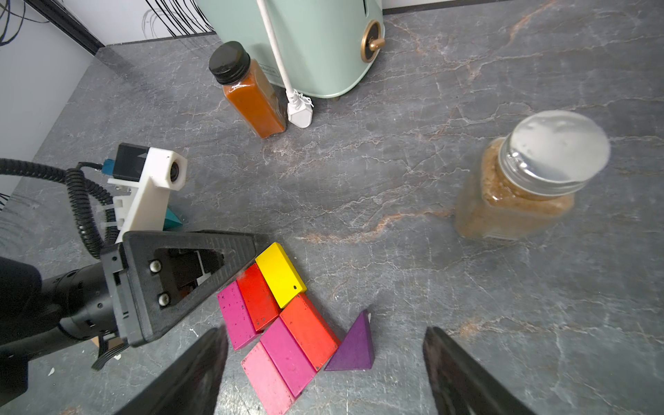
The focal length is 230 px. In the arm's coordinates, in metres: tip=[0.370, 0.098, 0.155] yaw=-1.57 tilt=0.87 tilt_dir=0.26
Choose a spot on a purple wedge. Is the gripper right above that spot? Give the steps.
Purple wedge: at (354, 345)
Where the gripper would land: (366, 321)
Offset right in the image ≈ -0.011 m
Offset up in the image ≈ -0.017 m
Image right, in the arm's axes = (cos(yaw), sin(yaw)) = (cos(-1.57), sin(-1.57)) = (0.001, -1.000)
Image up, in the arm's axes = (-sin(yaw), cos(yaw)) = (1.000, 0.001)
Move = offset right * image right + offset up * image up = -0.011 * (0.001, -1.000) + (-0.017) * (1.000, 0.001) = (-0.017, 0.011) m
Goal = tip + move = (0.370, 0.098) + (-0.017, 0.011) = (0.353, 0.109) m
Length of the move = sqrt((-0.017)^2 + 0.011^2) = 0.02025 m
Lined up (within 0.02 m)? 0.02025 >= 0.02, so no
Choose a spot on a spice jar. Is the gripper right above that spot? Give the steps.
Spice jar: at (521, 180)
Where the gripper would land: (366, 321)
Offset right in the image ≈ 0.100 m
Offset up in the image ≈ 0.074 m
Image right, in the arm's axes = (cos(yaw), sin(yaw)) = (cos(-1.57), sin(-1.57)) = (0.001, -1.000)
Image up, in the arm's axes = (-sin(yaw), cos(yaw)) = (1.000, 0.001)
Move = offset right * image right + offset up * image up = 0.100 * (0.001, -1.000) + 0.074 * (1.000, 0.001) = (0.074, -0.100) m
Goal = tip + move = (0.370, 0.098) + (0.074, -0.100) = (0.444, -0.002) m
Length of the move = sqrt(0.074^2 + (-0.100)^2) = 0.124 m
Lined up (within 0.02 m)? 0.124 >= 0.02, so no
